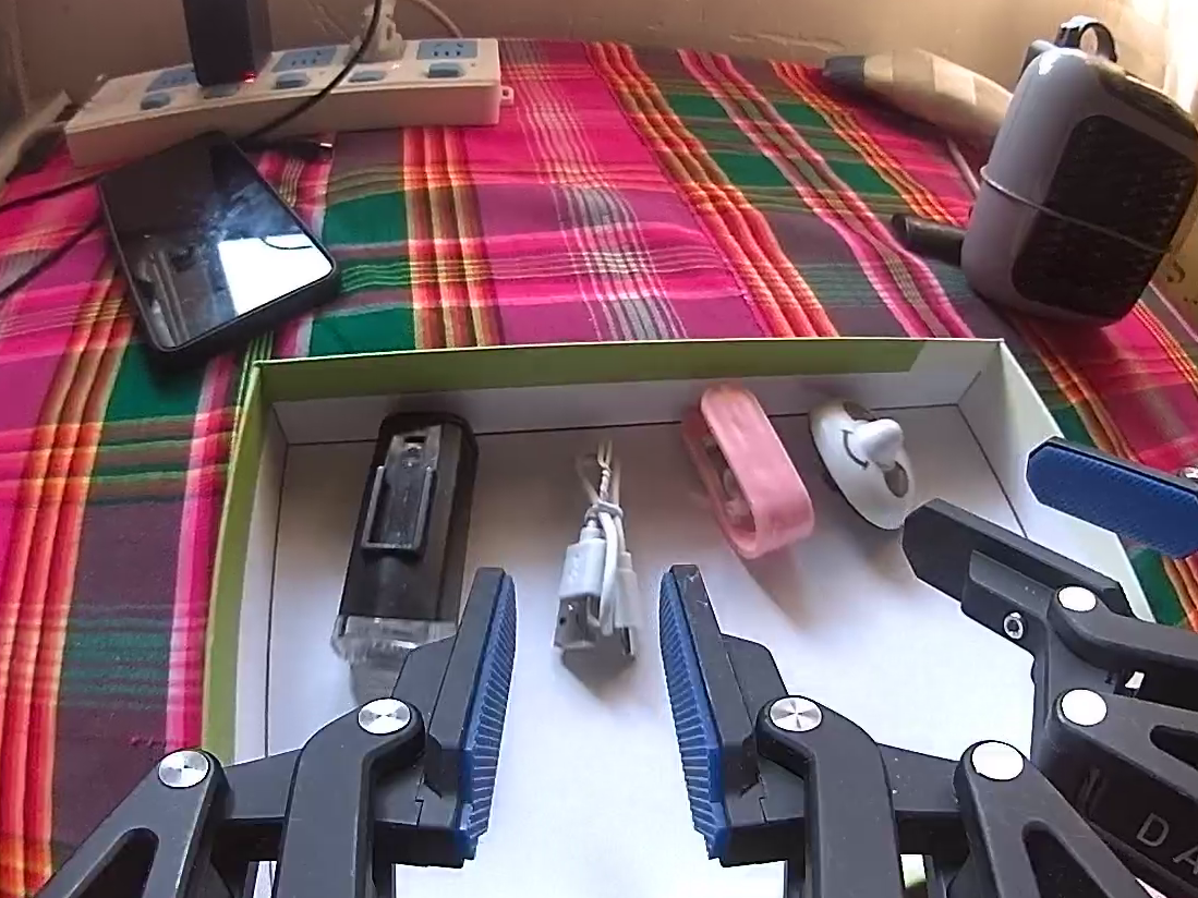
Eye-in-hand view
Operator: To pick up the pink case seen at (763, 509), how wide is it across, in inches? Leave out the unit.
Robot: 1.0
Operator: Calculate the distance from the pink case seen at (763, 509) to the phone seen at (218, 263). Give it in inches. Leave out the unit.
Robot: 8.3
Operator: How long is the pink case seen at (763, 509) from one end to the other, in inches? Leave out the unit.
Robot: 1.9
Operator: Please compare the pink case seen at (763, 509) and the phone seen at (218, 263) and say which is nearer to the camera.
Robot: pink case
